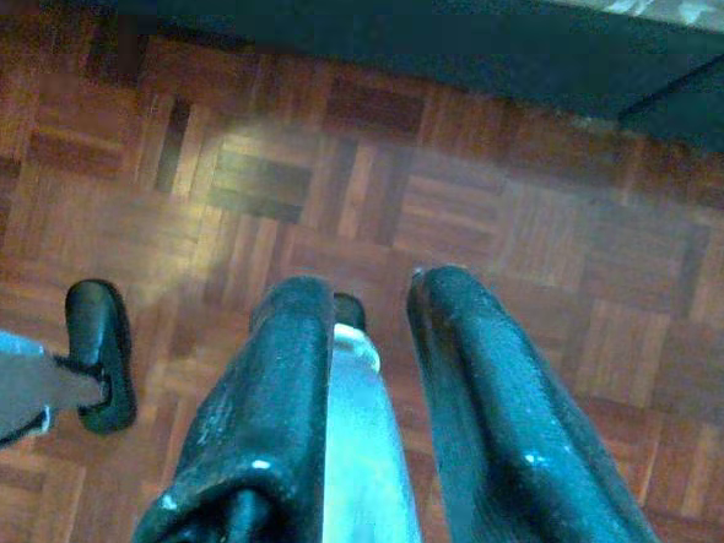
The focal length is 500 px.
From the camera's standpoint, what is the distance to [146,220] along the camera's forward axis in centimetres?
65.7

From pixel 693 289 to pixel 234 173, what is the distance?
64.7 centimetres

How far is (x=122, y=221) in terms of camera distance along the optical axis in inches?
25.84

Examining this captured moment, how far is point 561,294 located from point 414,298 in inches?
25.29

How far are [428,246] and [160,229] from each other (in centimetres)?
36.3

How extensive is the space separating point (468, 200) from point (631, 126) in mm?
238

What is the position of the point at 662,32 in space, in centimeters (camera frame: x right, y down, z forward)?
(25.9, -20.7, 42.9)

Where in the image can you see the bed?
[452,38]

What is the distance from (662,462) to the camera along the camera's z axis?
27.23 inches

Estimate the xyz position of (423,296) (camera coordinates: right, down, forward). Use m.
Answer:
(0.011, 0.005, 0.092)

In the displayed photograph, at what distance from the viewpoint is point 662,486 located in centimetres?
69.2

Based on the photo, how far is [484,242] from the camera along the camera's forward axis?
0.679 meters

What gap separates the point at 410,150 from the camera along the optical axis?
670 millimetres

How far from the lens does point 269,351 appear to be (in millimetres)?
66

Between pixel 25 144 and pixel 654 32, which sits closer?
pixel 654 32

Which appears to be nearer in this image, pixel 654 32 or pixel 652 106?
pixel 654 32

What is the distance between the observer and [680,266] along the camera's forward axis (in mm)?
686
